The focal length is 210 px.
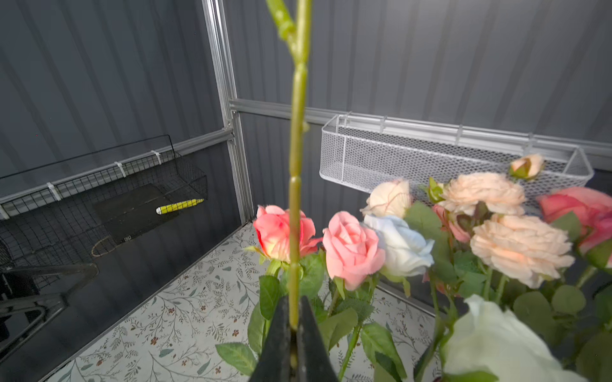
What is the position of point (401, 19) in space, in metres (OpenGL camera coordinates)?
(0.202, 0.295, -0.404)

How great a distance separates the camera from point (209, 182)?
0.788 m

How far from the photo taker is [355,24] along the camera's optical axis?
45.2cm

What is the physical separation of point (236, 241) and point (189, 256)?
0.565 feet

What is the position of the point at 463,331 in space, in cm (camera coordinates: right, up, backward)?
(11.1, -8.9, -14.1)

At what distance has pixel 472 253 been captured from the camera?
0.258 m

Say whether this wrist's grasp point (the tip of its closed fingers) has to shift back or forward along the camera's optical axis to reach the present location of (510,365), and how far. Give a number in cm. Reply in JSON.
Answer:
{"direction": "forward", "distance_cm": 2.6}

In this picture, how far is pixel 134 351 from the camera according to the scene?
53.1 centimetres

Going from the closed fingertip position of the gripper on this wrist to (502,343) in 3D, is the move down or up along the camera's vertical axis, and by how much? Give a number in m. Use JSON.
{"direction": "down", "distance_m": 0.035}

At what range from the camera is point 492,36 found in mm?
346

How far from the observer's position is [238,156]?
0.845m

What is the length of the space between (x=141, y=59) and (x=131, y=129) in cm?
16.3

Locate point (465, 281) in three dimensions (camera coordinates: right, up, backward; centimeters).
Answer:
(21.5, -11.3, -26.9)

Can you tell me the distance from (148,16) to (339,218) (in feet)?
2.162

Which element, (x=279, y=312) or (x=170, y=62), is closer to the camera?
(x=279, y=312)

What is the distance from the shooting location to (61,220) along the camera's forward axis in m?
0.478

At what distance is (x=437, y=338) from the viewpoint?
0.161 meters

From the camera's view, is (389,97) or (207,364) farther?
(207,364)

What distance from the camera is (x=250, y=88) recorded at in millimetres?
696

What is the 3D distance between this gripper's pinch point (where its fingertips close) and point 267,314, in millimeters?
149

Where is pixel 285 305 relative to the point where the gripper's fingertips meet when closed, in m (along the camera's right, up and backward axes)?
(-0.003, 0.006, 0.010)

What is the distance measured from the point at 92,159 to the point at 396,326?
83.9cm

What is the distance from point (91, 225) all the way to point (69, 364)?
0.316 metres

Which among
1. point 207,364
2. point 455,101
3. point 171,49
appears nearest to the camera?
point 455,101

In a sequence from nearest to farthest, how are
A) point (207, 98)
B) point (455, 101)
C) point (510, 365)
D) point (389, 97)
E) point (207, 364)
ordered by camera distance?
point (510, 365) < point (455, 101) < point (389, 97) < point (207, 364) < point (207, 98)

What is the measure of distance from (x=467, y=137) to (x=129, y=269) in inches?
35.40

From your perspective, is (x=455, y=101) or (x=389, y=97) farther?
(x=389, y=97)
